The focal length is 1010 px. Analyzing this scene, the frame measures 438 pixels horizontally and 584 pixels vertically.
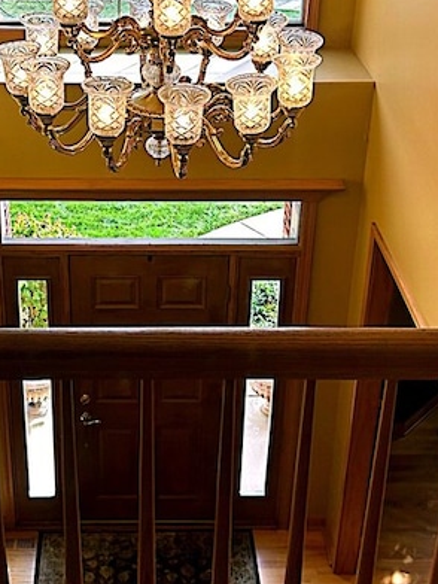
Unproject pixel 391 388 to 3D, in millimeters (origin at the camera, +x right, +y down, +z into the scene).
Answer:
(236, 131, 1436)

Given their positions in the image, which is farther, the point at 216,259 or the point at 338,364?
the point at 216,259

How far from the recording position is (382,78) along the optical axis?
484 cm

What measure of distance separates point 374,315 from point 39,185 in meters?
1.84

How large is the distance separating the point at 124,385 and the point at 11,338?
466 cm

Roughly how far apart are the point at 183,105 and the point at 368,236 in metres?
2.61

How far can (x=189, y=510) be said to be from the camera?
636 cm

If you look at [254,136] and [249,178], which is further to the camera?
[249,178]

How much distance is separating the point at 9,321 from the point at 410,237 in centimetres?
236

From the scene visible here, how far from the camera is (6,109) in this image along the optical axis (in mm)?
4919

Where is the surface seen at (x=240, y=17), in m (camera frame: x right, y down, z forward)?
(0.07, -0.82, 2.98)

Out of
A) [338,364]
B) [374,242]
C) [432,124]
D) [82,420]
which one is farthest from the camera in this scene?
[82,420]

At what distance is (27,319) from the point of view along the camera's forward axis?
18.8ft

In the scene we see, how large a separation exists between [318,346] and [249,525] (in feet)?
17.0

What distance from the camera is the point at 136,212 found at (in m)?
5.48

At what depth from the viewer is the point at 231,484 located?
1.47m

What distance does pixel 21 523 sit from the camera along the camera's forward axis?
6183 mm

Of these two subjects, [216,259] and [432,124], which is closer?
[432,124]

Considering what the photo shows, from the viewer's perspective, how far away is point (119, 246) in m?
5.48

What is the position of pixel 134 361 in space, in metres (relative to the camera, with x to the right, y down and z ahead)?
(-0.11, 0.09, 1.34)

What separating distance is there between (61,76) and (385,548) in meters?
4.15

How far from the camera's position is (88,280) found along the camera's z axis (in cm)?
562

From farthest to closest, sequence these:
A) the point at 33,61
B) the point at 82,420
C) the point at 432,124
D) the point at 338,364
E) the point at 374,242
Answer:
the point at 82,420 > the point at 374,242 > the point at 432,124 > the point at 33,61 > the point at 338,364
